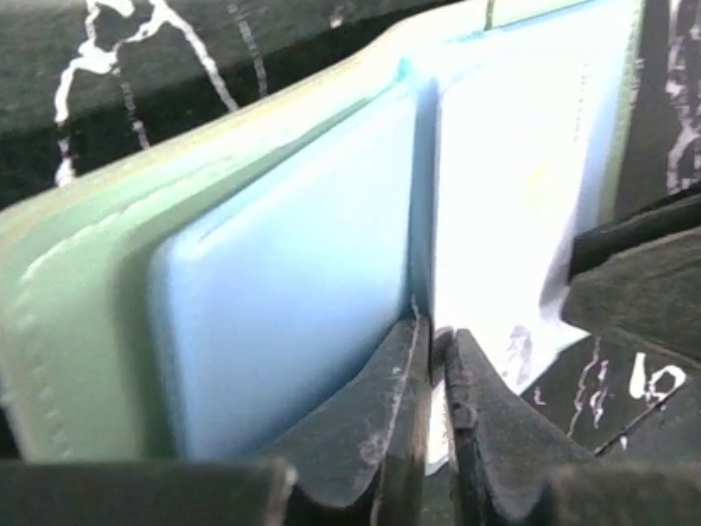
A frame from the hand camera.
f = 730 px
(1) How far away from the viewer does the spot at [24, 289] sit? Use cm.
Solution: 10.4 cm
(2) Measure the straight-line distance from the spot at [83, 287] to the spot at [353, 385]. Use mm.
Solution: 41 mm
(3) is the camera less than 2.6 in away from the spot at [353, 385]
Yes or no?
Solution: No
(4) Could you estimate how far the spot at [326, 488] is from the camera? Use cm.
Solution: 7.0 cm
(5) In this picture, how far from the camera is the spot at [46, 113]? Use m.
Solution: 0.107 m
